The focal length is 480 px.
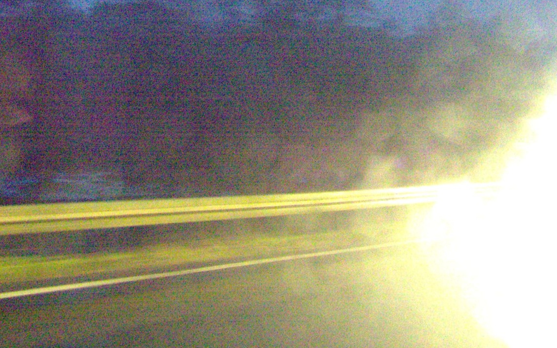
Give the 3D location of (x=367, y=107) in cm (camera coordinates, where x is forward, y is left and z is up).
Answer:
(4274, -775, 559)

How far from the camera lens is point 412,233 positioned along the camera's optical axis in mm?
7803

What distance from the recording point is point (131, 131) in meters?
28.8

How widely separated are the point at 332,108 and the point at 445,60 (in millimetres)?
14477

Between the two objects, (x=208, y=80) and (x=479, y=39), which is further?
(x=479, y=39)

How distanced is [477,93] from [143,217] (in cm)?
4292

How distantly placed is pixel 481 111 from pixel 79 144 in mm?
42496

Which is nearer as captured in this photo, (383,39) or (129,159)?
(129,159)

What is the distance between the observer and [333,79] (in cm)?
4526

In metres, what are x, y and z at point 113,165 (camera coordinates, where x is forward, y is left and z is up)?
(32.77, 11.61, 0.52)

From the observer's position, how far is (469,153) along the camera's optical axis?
52947mm

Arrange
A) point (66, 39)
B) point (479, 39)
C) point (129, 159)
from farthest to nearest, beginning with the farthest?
point (479, 39) → point (129, 159) → point (66, 39)

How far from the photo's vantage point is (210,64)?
79.6ft

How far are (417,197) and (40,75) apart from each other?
2025 centimetres

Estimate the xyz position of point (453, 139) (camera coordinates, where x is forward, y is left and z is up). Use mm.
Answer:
(43449, -15060, 2920)

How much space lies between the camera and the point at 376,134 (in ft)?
134

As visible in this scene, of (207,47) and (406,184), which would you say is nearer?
(406,184)

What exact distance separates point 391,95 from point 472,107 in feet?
24.4

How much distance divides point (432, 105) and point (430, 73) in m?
3.32

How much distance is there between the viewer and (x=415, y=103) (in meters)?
44.4

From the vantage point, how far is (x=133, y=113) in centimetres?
2580

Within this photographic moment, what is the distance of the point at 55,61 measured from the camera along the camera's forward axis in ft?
93.5

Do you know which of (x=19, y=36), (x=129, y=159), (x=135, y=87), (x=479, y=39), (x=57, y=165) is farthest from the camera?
(x=479, y=39)
